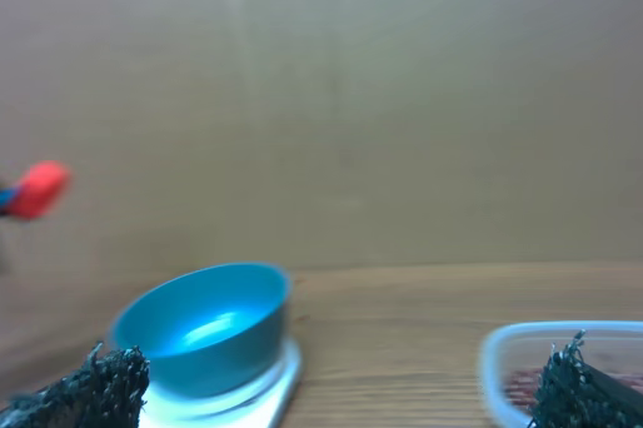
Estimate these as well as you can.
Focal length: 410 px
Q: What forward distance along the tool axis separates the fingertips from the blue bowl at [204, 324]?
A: Around 30.0 cm forward.
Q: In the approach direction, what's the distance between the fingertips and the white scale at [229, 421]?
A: The white scale is 17.5 cm ahead.
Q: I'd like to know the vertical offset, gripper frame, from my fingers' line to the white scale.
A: Jog 23.0 cm down.
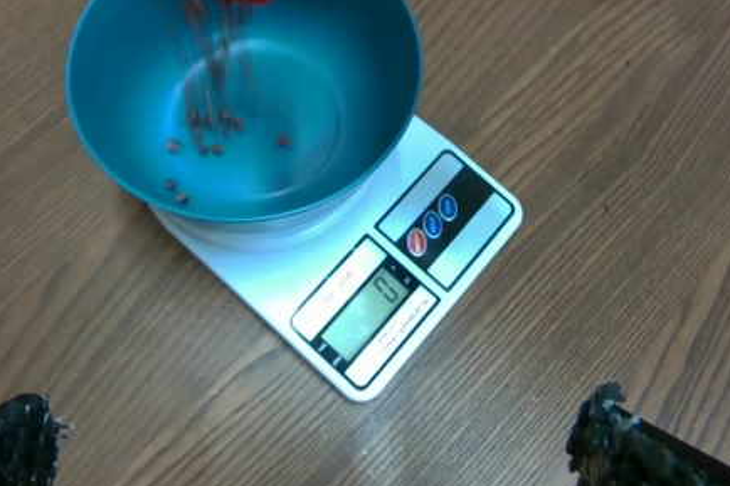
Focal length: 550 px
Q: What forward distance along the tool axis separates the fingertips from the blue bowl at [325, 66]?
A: Around 26.3 cm forward.
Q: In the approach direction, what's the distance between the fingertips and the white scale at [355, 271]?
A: The white scale is 19.4 cm ahead.
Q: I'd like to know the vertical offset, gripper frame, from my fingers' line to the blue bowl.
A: Jog 1.9 cm up.
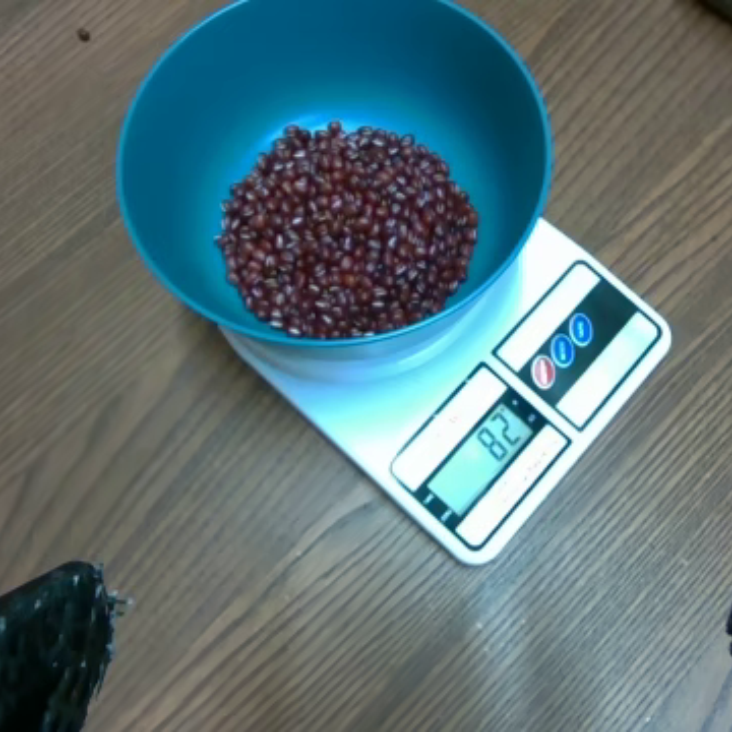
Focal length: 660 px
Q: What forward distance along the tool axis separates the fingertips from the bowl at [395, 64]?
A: Around 26.8 cm forward.
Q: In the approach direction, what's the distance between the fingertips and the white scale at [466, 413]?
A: The white scale is 19.2 cm ahead.
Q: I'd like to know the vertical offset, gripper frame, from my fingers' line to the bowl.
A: Jog 6.4 cm up.
